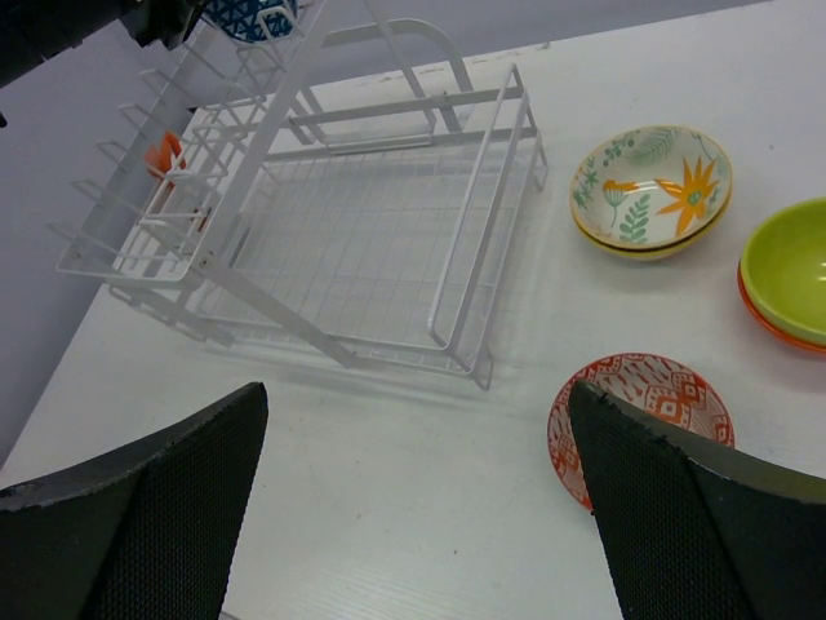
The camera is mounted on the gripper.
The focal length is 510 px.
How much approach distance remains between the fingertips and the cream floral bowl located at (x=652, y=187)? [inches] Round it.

approx. 12 in

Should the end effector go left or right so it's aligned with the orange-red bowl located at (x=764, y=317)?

right

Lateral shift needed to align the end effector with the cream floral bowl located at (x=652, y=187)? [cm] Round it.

right: 21 cm

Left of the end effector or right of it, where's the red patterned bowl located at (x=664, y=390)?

right

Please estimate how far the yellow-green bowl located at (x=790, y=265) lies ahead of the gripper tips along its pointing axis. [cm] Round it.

approx. 18 cm

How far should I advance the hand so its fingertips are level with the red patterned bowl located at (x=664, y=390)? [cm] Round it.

approx. 12 cm

